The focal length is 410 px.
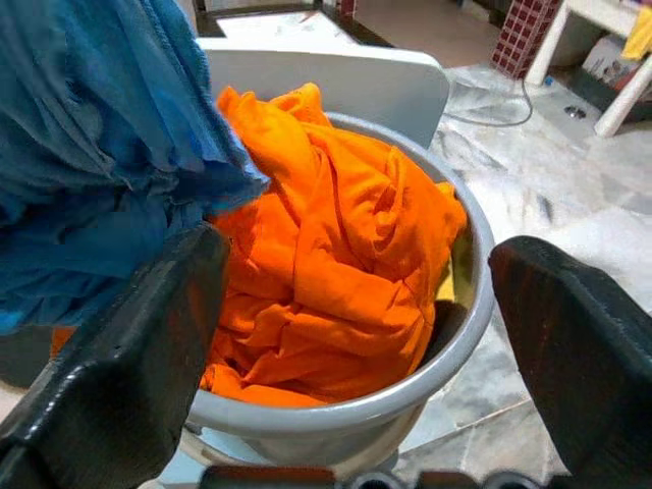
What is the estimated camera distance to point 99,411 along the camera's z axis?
0.190 ft

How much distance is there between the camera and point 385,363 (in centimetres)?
29.3

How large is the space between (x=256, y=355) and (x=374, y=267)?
4.05 inches

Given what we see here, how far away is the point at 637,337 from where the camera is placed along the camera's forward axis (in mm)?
60

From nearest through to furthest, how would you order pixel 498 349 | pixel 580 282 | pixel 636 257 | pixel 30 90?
pixel 580 282 → pixel 30 90 → pixel 498 349 → pixel 636 257

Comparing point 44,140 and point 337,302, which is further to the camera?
point 337,302

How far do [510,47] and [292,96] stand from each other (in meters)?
1.709

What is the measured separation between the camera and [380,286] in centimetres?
28.4

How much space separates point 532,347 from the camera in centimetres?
8.5

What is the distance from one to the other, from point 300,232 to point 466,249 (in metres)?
0.162

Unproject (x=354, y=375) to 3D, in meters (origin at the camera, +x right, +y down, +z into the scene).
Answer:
(0.019, 0.094, 0.293)

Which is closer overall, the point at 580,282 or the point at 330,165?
the point at 580,282

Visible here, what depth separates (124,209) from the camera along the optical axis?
0.199m

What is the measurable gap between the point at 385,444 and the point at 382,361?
0.340ft

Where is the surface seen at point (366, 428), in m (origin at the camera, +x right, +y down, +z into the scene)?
(0.024, 0.114, 0.253)

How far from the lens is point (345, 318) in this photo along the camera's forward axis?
0.274 meters

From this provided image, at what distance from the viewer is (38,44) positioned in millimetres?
119

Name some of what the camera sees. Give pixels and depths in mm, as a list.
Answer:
- orange garment (327,264): 275 mm
